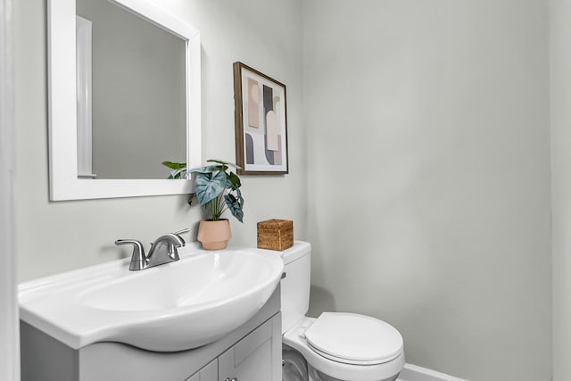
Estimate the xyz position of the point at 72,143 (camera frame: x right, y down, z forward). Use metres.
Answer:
(-0.56, -0.13, 0.81)

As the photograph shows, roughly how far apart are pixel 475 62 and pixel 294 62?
0.97m

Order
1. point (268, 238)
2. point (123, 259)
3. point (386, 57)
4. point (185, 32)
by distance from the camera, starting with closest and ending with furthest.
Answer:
point (123, 259) < point (185, 32) < point (268, 238) < point (386, 57)

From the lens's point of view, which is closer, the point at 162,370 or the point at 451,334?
the point at 162,370

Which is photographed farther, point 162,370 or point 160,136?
point 160,136

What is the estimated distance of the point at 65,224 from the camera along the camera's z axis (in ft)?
2.58

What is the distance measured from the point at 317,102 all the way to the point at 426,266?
3.80 ft

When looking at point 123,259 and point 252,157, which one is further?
point 252,157

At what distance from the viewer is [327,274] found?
74.9 inches

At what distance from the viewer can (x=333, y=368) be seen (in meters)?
1.18

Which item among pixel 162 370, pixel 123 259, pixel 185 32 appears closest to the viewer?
pixel 162 370

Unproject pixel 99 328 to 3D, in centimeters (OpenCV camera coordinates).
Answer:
(-31, 23, 51)

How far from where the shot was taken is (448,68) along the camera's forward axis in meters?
1.56

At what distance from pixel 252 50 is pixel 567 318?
67.4 inches

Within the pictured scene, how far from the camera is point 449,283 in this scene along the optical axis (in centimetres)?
158

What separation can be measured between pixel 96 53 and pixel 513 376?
217 centimetres

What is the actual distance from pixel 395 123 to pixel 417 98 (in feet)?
0.54

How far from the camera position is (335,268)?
188 centimetres

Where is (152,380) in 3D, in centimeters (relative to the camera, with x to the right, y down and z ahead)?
(-26, 37, 60)

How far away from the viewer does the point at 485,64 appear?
1493mm

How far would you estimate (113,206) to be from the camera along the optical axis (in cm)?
90

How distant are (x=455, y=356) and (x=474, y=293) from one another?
0.35 meters

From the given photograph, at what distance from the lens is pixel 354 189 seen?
181cm
